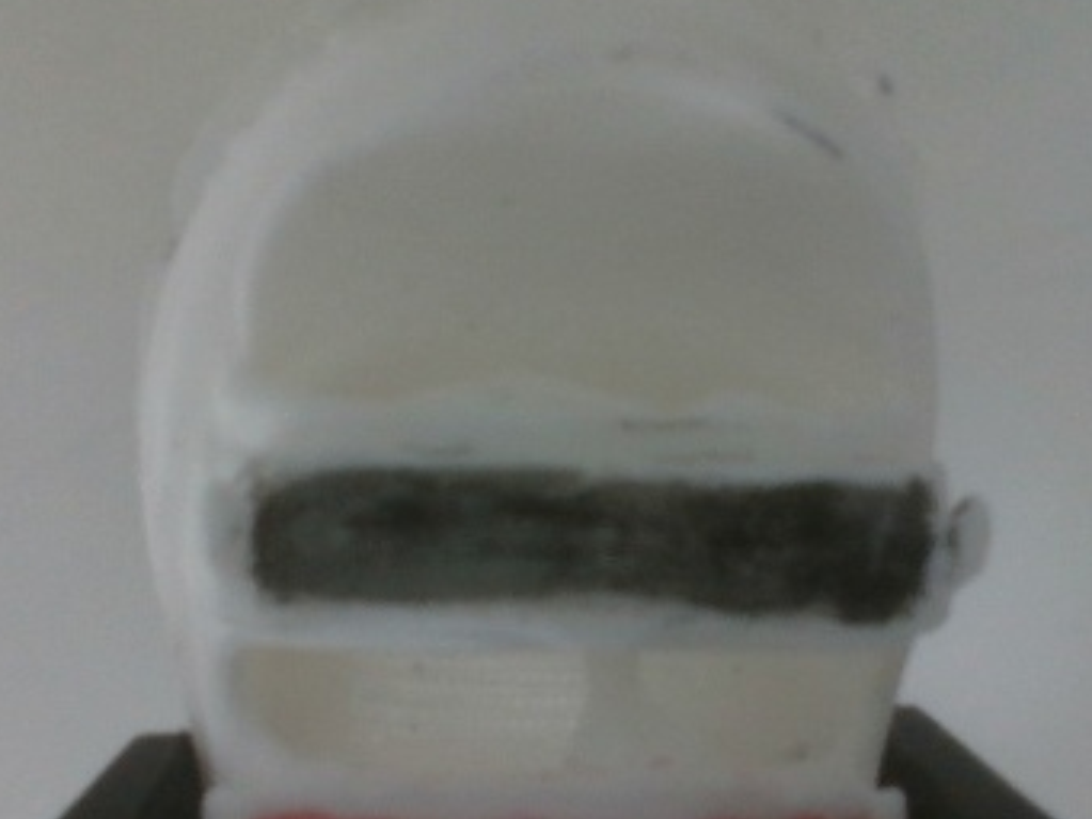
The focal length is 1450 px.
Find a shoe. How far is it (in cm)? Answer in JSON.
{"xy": [555, 382], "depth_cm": 8.8}
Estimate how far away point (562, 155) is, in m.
0.089
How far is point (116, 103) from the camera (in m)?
0.143
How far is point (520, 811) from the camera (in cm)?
8.7
